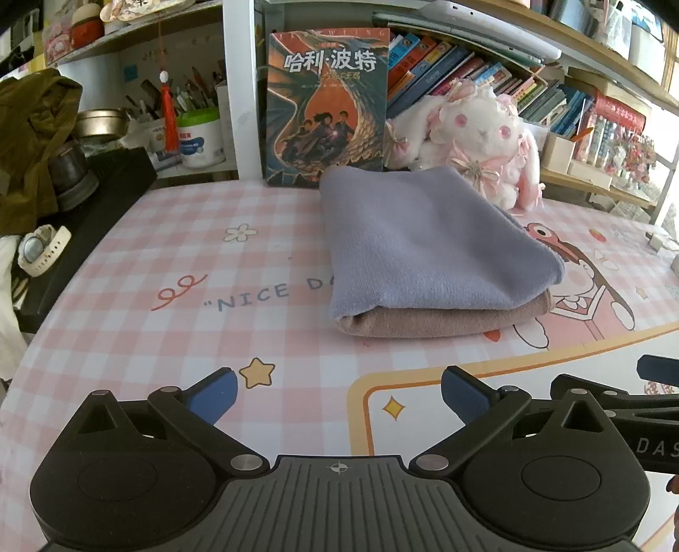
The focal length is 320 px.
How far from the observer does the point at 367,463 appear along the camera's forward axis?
0.060 m

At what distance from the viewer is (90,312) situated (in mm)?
246

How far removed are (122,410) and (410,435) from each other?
164mm

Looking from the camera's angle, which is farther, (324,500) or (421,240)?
(421,240)

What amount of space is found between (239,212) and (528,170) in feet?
1.306

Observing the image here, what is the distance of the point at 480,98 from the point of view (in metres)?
0.325

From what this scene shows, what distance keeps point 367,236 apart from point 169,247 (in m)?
0.233

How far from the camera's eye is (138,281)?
0.919ft

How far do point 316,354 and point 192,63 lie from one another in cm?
68.2

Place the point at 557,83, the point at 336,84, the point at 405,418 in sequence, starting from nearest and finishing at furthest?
the point at 405,418 < the point at 336,84 < the point at 557,83

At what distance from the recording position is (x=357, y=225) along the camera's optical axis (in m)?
0.246

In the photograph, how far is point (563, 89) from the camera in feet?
1.377

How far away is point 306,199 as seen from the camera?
40.2 centimetres

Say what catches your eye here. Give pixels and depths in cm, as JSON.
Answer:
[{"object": "tan cloth", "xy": [446, 321], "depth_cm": 22.4}, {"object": "worktop", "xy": [178, 263], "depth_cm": 30.1}, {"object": "plush rabbit", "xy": [480, 140], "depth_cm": 35.0}, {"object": "lavender cloth", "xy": [429, 246], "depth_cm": 24.1}, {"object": "upright book", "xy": [327, 106], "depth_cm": 36.3}]

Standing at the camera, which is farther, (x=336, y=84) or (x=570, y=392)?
(x=336, y=84)

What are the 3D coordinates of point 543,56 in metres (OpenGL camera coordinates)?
(0.315, 0.367, -0.310)

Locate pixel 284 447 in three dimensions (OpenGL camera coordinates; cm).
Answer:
(-3.4, -9.4, -17.5)

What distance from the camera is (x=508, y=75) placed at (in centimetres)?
41.3
